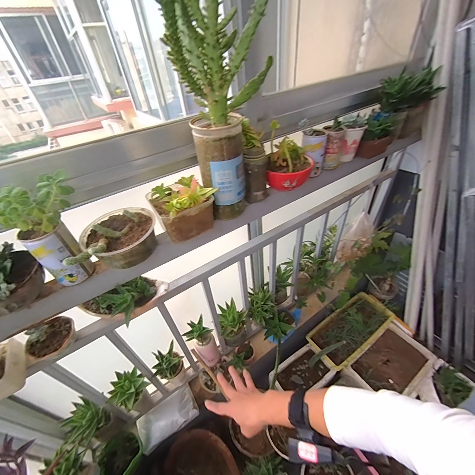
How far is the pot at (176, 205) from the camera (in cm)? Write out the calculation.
Opposite edges: (158, 219), (216, 189)
Real size ~ 14.3 cm
Apparent size = sqrt((216 - 158)**2 + (219 - 189)**2) = 65 px
Focal length ~ 230 px
Depth = focal length * real size / apparent size = 230 * 14.3 / 65 = 50.6 cm
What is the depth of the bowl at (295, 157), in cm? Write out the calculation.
Opposite edges: (276, 120), (276, 190)
Real size ~ 18.3 cm
Apparent size = 190 - 120 = 70 px
Depth = focal length * real size / apparent size = 230 * 18.3 / 70 = 60.1 cm
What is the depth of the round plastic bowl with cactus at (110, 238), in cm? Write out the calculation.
Opposite edges: (64, 262), (153, 214)
Real size ~ 20.6 cm
Apparent size = sqrt((153 - 64)**2 + (262 - 214)**2) = 101 px
Depth = focal length * real size / apparent size = 230 * 20.6 / 101 = 46.9 cm
